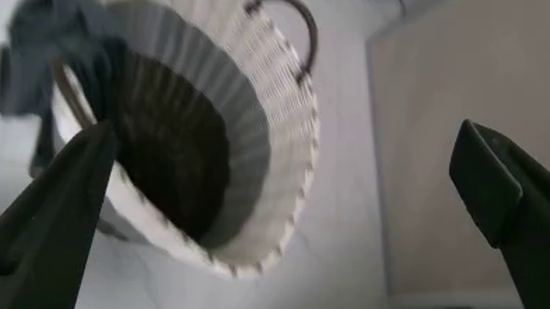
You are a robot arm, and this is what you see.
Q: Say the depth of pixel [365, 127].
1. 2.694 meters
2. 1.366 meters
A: 2
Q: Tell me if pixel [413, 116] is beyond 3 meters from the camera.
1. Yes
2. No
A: 2
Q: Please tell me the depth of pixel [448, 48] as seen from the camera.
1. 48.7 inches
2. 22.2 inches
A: 1
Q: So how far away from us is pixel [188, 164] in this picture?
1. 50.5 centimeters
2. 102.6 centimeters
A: 2
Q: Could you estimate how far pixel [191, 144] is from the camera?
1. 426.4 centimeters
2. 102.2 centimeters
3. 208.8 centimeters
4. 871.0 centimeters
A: 2
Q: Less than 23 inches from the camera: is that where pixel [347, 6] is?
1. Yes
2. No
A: 2
